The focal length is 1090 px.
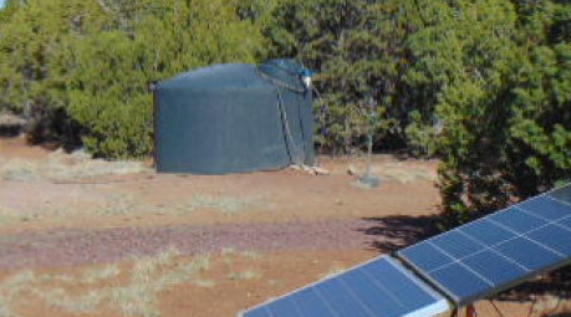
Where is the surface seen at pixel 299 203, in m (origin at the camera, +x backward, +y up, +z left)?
(-18.48, -0.76, -0.23)

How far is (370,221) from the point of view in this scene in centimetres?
1560

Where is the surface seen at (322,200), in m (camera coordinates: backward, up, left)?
(-18.82, -0.73, -0.64)

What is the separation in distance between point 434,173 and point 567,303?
1398 centimetres

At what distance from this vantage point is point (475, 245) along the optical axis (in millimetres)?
6746

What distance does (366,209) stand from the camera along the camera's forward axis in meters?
17.5

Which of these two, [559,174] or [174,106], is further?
[174,106]

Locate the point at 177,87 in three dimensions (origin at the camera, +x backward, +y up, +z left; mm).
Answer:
(-23591, 1518, 2321)

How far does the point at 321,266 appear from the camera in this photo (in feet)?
38.2

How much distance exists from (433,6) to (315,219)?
12257mm

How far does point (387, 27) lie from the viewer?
88.9 feet

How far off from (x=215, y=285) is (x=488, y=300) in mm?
2629

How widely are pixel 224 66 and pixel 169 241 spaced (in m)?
11.8

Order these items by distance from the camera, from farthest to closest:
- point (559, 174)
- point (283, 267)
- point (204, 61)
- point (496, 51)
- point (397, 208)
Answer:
1. point (204, 61)
2. point (397, 208)
3. point (496, 51)
4. point (283, 267)
5. point (559, 174)

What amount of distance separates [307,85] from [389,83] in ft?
12.9

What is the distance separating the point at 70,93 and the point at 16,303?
17920 millimetres

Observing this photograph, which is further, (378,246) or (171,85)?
(171,85)

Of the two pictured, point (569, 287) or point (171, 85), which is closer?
point (569, 287)

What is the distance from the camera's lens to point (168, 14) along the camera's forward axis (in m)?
27.8

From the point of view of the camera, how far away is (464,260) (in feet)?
21.4

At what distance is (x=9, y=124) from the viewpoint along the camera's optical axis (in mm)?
37644

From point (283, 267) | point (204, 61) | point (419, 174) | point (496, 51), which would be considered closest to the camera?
point (283, 267)

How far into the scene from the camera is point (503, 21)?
17.8m
